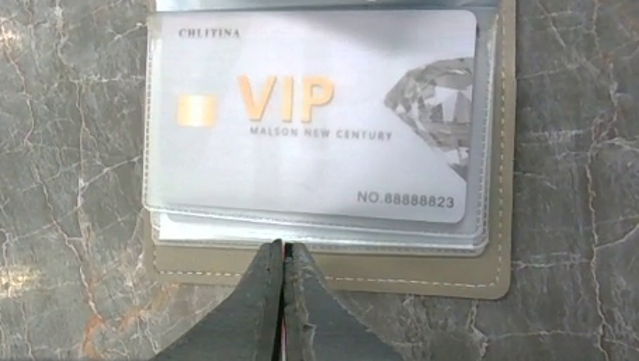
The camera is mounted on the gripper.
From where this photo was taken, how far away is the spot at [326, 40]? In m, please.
approximately 0.163 metres
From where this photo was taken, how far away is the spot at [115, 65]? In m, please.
approximately 0.188 metres
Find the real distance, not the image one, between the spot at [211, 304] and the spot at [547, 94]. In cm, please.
approximately 11.3 centimetres
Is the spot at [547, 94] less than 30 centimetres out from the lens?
yes
